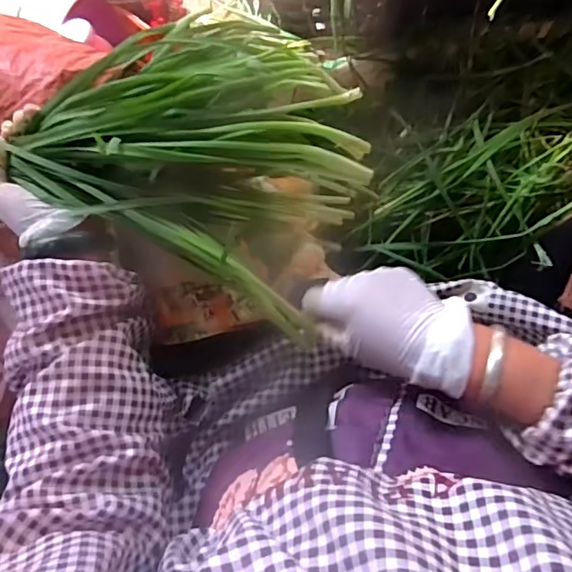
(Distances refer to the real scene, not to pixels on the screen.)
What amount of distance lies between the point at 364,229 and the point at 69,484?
1.635ft

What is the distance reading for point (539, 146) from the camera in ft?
2.271

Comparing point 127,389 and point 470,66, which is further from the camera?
point 470,66

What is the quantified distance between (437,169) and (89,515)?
0.554 metres

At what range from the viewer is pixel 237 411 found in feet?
1.571

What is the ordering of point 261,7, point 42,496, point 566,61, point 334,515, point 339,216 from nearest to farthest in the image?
point 334,515
point 42,496
point 339,216
point 566,61
point 261,7

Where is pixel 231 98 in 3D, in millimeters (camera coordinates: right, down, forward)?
(-43, -154, 414)

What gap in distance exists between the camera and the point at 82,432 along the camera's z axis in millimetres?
381

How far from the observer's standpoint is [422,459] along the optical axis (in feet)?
1.210

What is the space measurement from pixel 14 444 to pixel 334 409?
0.235 m

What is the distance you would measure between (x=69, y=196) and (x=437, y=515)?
34.6 cm

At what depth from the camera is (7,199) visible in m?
0.430

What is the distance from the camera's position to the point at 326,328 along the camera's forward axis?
43.1 cm

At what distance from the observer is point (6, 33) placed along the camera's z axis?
1.945ft

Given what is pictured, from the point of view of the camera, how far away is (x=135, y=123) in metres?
0.398

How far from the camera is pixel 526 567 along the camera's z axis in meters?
0.238

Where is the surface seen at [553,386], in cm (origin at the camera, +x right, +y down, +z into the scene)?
(18.1, 6.5, 36.0)

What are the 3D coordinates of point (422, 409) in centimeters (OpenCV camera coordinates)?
(10.4, 9.0, 40.8)

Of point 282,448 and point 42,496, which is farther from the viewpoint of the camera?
point 282,448

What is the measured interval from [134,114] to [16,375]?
0.220 metres

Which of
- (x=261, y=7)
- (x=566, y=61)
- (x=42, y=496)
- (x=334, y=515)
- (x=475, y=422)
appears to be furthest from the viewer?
(x=261, y=7)

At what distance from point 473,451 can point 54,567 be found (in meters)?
0.266

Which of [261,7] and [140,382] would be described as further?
[261,7]
